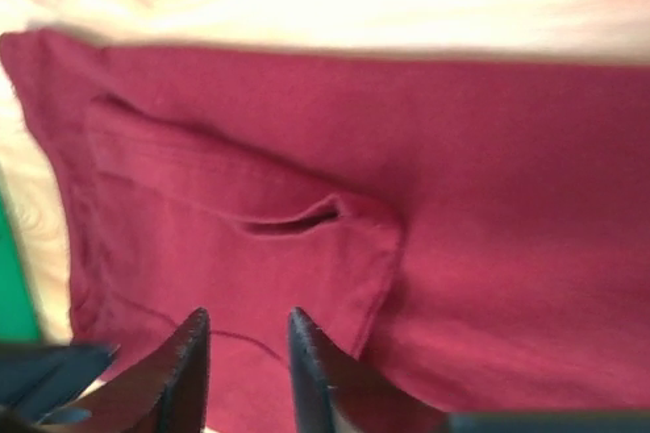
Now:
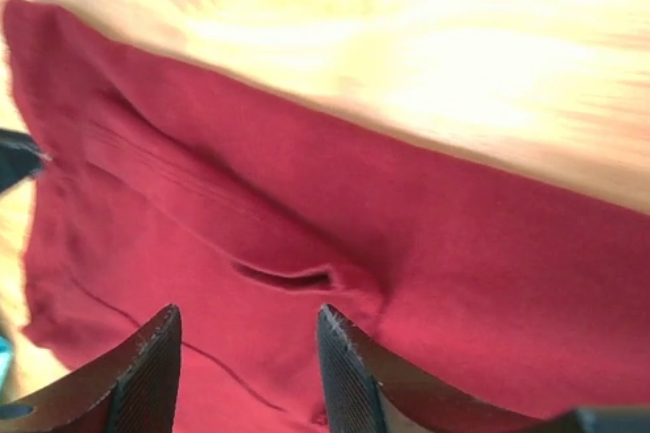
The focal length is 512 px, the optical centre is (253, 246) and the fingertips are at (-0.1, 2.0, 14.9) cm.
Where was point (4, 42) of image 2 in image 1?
[8, 78]
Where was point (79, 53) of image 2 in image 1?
[71, 68]
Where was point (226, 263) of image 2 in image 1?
[238, 228]
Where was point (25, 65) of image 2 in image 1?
[30, 91]
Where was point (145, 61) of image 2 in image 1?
[127, 56]
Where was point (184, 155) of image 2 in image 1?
[180, 134]
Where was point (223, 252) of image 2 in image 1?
[231, 216]
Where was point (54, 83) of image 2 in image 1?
[57, 103]
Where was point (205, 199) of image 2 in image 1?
[207, 170]
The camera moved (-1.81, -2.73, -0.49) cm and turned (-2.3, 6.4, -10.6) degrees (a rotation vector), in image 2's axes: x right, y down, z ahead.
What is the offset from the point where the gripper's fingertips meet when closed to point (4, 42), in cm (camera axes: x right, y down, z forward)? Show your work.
In image 1: (8, 78)
Lens distortion: small
With the camera's turn undone = (8, 78) rotated by (2.3, -6.4, 10.6) degrees = (-30, -7)
Disparity in y = -7 - 42 = -49 px
Pixels from centre = -7 - 246 = -253 px
Depth = (focal length × move down - pixels from centre × move ahead) / disparity = (512 × (-2.73) - (-253) × (-0.49)) / (-49) = (-1397.76 - 123.97) / (-49) = -1521.73 / (-49) = 31.1 cm
Right of the camera ≈ -15.3 cm
Down from the camera ≈ -12.5 cm
From the fingertips = (right, down, depth) - fingertips = (-15.3, -12.5, 31.1) - (-0.1, 2.0, 14.9) = (-15.2, -14.5, 16.2) cm
Would closing now pinch that exact spot? no
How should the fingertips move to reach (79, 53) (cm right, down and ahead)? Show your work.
In image 1: (71, 68)
Lens distortion: small
With the camera's turn undone = (71, 68) rotated by (2.3, -6.4, 10.6) degrees = (41, -2)
Disparity in y = -2 - 53 = -55 px
Pixels from centre = -2 - 246 = -248 px
Depth = (focal length × move down - pixels from centre × move ahead) / disparity = (512 × (-2.73) - (-248) × (-0.49)) / (-55) = (-1397.76 - 121.52) / (-55) = -1519.28 / (-55) = 27.6 cm
Right of the camera ≈ -9.5 cm
Down from the camera ≈ -10.5 cm
From the fingertips = (right, down, depth) - fingertips = (-9.5, -10.5, 27.6) - (-0.1, 2.0, 14.9) = (-9.4, -12.5, 12.7) cm
Would closing now pinch that exact spot? no
